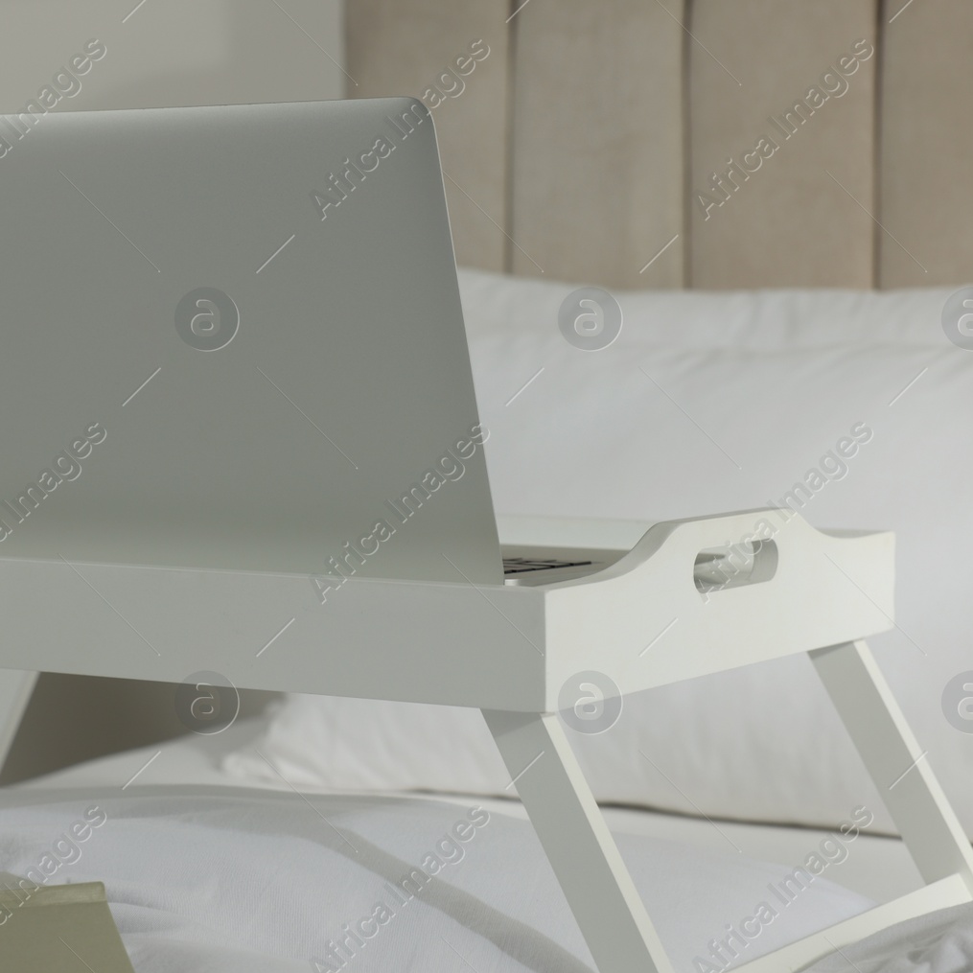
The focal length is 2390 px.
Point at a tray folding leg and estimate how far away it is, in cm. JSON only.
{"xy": [897, 766], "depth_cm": 153.7}
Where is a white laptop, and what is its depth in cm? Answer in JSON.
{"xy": [188, 337], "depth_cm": 135.6}
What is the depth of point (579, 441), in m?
1.826
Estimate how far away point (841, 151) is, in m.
2.054
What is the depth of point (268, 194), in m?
1.307
